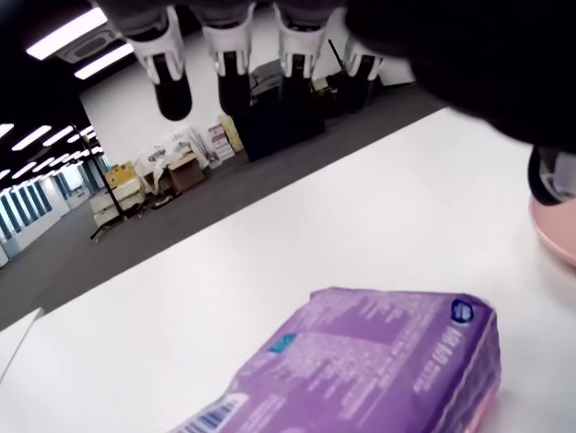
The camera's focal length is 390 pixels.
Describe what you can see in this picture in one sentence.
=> A robot hand hangs over a white table with a purple plastic package on it, in a large room with boxes and other clutter piled by the far wall.
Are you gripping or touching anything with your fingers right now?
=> No, the fingers at the top of the view don't appear to be holding or touching anything.
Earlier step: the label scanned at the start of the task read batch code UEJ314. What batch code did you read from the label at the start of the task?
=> Batch code UEJ314
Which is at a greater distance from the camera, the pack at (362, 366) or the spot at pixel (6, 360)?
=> The spot at pixel (6, 360)
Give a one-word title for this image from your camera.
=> Package
